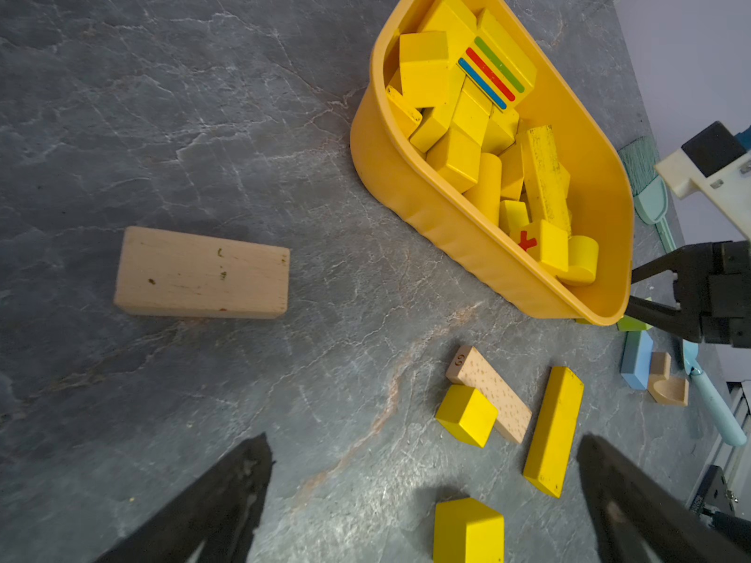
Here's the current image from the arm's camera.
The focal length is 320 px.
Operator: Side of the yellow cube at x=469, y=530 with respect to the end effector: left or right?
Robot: right
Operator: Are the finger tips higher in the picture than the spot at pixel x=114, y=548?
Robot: yes
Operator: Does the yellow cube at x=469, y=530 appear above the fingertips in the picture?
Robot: no
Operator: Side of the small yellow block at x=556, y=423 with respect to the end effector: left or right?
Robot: right
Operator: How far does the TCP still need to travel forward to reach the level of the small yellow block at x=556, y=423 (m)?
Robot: 0.11
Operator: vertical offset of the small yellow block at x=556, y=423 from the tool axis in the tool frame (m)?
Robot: 0.12 down
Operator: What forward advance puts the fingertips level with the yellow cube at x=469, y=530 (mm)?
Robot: 35
